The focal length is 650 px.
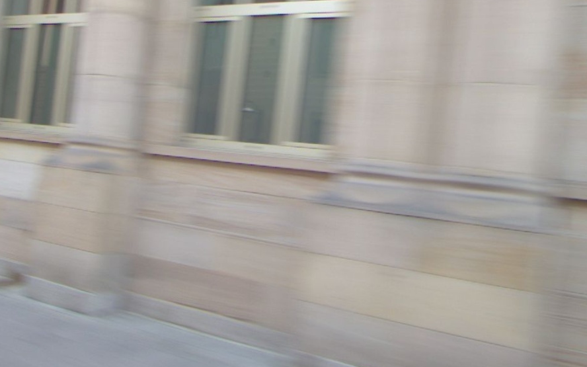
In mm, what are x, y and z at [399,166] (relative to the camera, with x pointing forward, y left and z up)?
(4627, -731, 112)

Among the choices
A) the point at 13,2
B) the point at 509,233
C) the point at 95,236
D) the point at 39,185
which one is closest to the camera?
the point at 509,233

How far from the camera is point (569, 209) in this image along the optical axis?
447 cm

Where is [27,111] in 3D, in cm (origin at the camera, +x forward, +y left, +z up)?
(754, 316, 82)

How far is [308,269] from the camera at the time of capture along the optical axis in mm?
4794

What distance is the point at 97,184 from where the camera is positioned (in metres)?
5.85

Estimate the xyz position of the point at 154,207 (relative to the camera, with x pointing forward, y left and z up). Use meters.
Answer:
(6.07, 1.32, -0.22)

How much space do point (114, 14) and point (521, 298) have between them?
429 centimetres

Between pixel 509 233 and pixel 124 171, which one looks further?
pixel 124 171

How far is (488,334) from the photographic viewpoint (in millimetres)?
4158

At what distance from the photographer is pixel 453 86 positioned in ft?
15.2

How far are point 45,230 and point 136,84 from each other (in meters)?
1.60

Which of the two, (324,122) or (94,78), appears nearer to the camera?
(324,122)

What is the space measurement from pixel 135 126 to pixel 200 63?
2.97ft

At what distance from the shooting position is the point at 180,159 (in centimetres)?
602

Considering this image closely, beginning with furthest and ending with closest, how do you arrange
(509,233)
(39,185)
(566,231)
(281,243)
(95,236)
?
1. (39,185)
2. (95,236)
3. (281,243)
4. (566,231)
5. (509,233)

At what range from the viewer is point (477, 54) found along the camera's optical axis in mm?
4419

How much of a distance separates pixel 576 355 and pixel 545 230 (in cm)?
82

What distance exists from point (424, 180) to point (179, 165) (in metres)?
2.46

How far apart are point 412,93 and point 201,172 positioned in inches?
86.3

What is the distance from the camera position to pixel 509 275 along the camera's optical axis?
13.6 feet

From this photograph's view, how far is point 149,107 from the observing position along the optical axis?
6380 millimetres

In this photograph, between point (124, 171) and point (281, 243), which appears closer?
point (281, 243)
